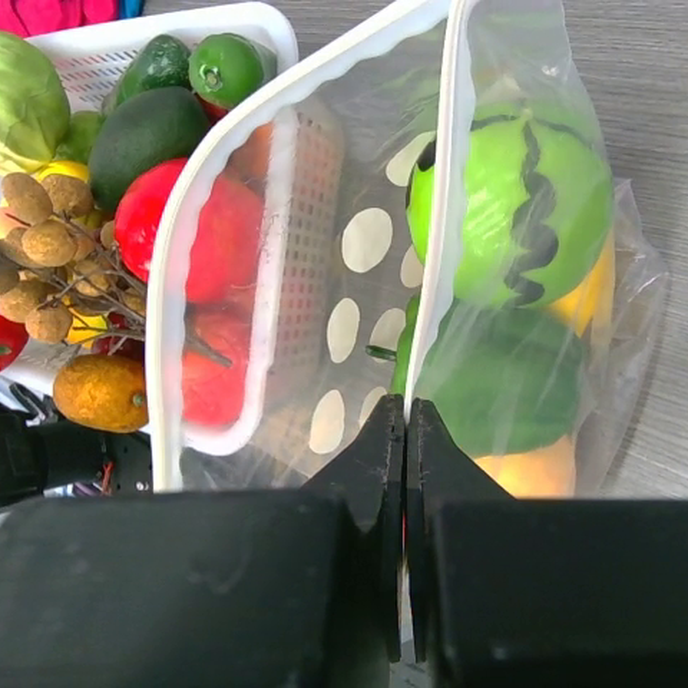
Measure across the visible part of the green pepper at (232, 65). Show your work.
Physical span ≈ 3.5 cm
Endpoints: (201, 96), (255, 43)
Apparent span = √((255 - 201)² + (96 - 43)²) = 76 px
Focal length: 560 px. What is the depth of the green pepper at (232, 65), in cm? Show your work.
Depth = focal length · physical span / apparent span = 560 · 3.5 / 76 = 25.8 cm
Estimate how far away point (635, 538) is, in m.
0.033
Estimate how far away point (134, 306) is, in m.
0.316
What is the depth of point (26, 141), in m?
0.387
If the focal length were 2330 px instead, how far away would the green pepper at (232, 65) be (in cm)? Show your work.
Depth = focal length · physical span / apparent span = 2330 · 3.5 / 76 = 107.3 cm
